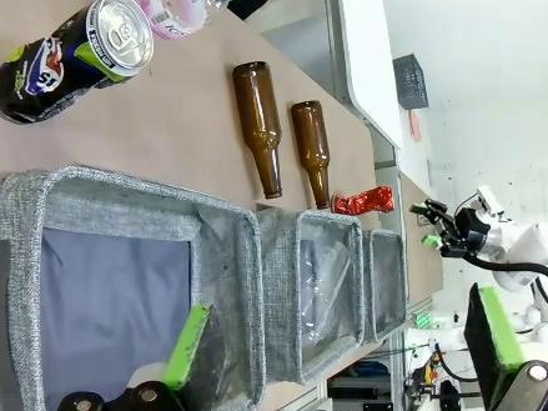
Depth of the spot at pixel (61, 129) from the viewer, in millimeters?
About 367 mm

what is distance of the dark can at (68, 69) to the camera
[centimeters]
About 27.5 cm

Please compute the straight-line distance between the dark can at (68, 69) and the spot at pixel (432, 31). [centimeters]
About 233.1 cm

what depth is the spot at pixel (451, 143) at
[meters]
About 3.410 m

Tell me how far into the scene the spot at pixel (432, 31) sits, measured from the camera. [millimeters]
About 2210 mm

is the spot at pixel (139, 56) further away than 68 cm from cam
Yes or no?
No

